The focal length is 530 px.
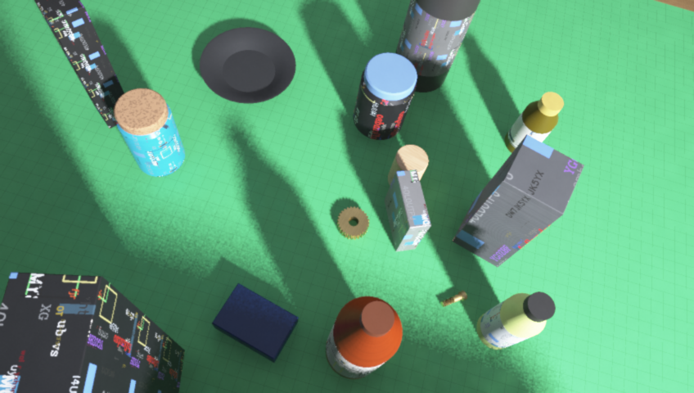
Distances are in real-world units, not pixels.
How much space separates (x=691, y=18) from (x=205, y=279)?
0.955 m

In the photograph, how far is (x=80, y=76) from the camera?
62.8 cm

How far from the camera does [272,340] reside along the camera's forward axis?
0.608m

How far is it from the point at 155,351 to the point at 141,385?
0.041 metres

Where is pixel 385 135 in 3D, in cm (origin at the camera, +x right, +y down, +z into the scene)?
(5.6, -8.8, 75.7)

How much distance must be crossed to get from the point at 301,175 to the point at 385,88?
0.557 feet

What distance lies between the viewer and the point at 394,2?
0.891 metres

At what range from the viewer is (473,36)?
878mm

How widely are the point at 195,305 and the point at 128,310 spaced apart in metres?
0.253

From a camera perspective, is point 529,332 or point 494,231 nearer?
point 529,332

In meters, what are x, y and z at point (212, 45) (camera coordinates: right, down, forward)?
(-0.203, -0.227, 0.791)

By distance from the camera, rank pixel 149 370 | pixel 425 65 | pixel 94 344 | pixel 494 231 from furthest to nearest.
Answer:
1. pixel 425 65
2. pixel 494 231
3. pixel 149 370
4. pixel 94 344

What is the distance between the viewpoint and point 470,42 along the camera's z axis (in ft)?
2.862

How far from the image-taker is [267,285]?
2.184ft

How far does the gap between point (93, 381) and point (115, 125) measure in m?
0.483

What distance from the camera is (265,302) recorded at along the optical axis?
625 millimetres

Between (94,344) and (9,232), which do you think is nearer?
(94,344)

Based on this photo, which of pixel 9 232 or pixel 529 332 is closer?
pixel 529 332

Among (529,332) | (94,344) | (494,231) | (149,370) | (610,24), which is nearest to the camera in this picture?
(94,344)

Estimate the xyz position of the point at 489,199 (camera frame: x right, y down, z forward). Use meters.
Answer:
(0.160, 0.003, 0.590)

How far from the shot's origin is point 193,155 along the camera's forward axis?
28.77 inches

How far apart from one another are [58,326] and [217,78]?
20.48 inches

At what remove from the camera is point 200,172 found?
0.721 meters
